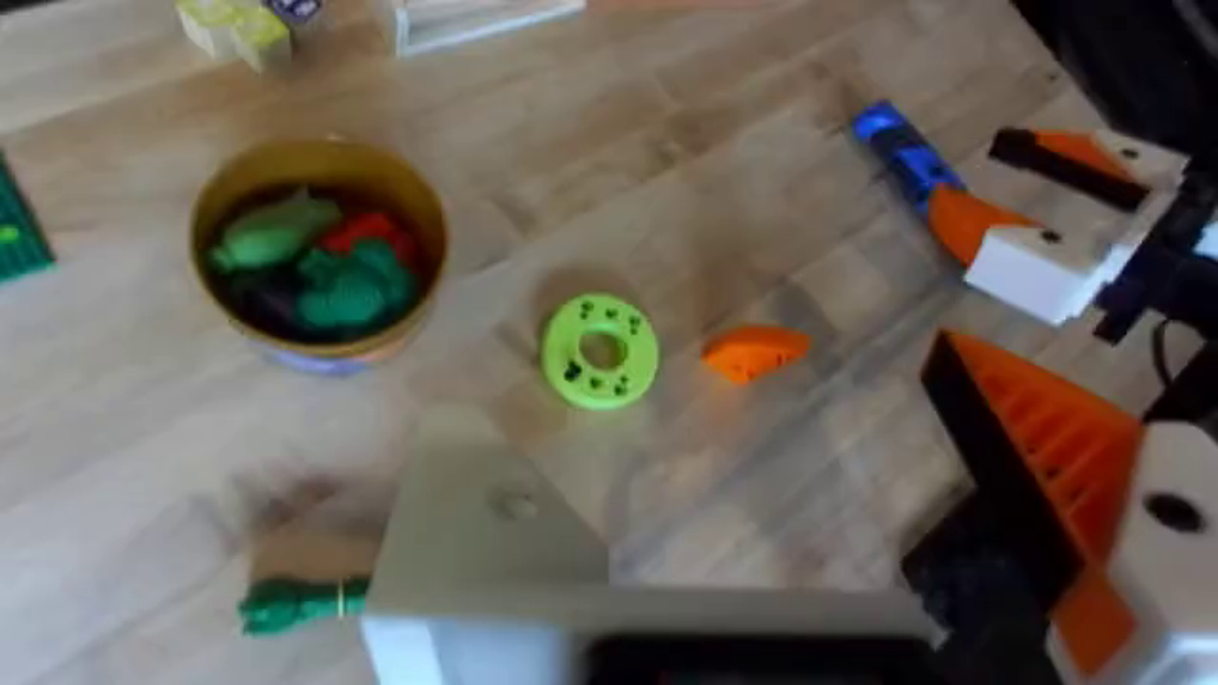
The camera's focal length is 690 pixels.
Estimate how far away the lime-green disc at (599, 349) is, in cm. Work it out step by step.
Physical size: about 8.7 cm
Opposite edges: (599, 293), (599, 408)
Size in the image = 408 - 293 = 115 px
Distance from the camera = focal length * physical size / size in the image = 690 * 8.7 / 115 = 52.2 cm
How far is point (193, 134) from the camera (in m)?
0.492
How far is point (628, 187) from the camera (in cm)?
59.1
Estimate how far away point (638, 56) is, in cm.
64.4
